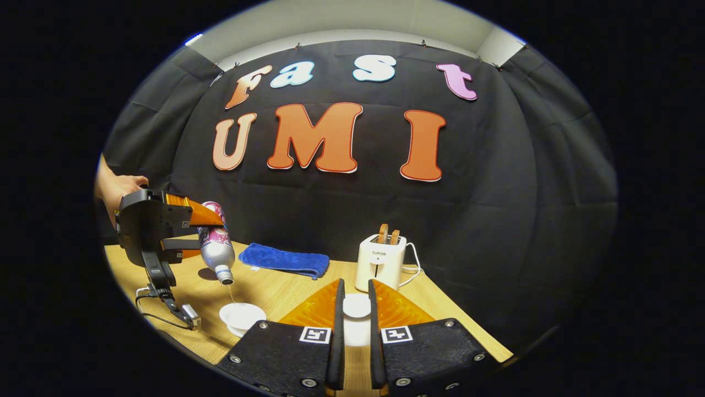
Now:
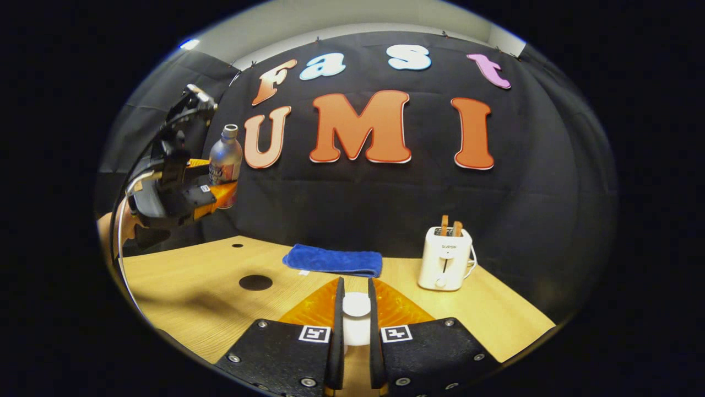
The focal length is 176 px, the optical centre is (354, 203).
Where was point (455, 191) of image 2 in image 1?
[399, 200]
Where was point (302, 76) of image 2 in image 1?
[272, 83]
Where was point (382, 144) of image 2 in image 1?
[331, 154]
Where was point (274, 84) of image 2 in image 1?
[247, 89]
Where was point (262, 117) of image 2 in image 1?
[231, 121]
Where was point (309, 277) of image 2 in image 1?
[259, 272]
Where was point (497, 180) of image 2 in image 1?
[445, 192]
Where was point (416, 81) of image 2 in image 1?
[375, 93]
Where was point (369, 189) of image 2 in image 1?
[316, 196]
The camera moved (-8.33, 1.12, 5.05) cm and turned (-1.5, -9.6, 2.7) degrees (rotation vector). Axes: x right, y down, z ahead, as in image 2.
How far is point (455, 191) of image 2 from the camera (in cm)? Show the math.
In image 1: (399, 200)
Lens distortion: too large to triangulate
Depth by eye ≈ 51.3 cm
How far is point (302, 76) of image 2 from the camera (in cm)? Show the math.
In image 1: (272, 83)
Lens distortion: too large to triangulate
Depth by eye ≈ 61.0 cm
